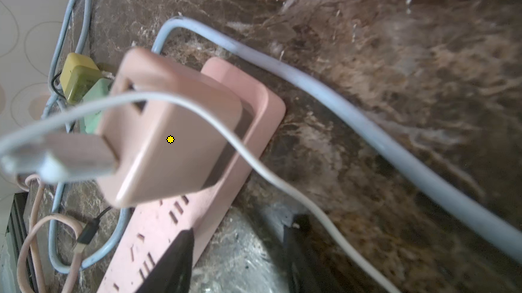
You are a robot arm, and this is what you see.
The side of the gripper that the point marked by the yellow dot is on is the left.
